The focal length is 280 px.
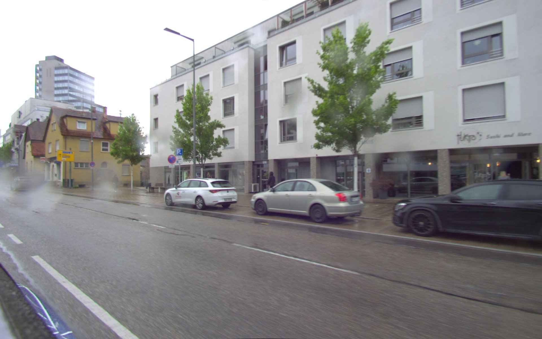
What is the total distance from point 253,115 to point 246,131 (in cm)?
165

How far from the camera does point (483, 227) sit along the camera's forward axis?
6546 mm

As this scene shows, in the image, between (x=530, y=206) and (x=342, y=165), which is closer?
(x=530, y=206)

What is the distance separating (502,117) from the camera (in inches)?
553

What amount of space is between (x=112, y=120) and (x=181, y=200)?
125ft

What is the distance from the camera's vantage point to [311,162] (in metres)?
20.9

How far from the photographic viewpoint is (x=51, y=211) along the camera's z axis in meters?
12.2

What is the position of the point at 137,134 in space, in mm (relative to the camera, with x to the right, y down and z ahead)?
(-14615, -3723, 31961)

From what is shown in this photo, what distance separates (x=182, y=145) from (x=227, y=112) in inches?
298

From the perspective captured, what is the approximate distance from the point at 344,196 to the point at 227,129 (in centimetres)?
1978

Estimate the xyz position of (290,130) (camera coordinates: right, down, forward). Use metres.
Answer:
(2.13, -3.34, 25.77)

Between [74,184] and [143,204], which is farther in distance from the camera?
[74,184]

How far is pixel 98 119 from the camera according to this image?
4320 cm

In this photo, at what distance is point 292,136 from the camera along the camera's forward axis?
73.5 feet

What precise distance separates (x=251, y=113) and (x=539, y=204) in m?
21.8

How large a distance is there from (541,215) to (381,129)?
347 inches

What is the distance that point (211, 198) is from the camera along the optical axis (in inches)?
494

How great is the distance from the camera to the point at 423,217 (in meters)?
7.29

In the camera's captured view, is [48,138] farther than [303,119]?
Yes

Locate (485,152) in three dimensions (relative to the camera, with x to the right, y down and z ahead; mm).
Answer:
(11846, -868, 15281)

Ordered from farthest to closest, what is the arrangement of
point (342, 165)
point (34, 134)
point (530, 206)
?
point (34, 134) → point (342, 165) → point (530, 206)

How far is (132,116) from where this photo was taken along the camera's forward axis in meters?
31.8

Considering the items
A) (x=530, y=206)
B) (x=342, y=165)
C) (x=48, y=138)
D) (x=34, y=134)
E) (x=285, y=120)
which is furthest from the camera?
(x=34, y=134)
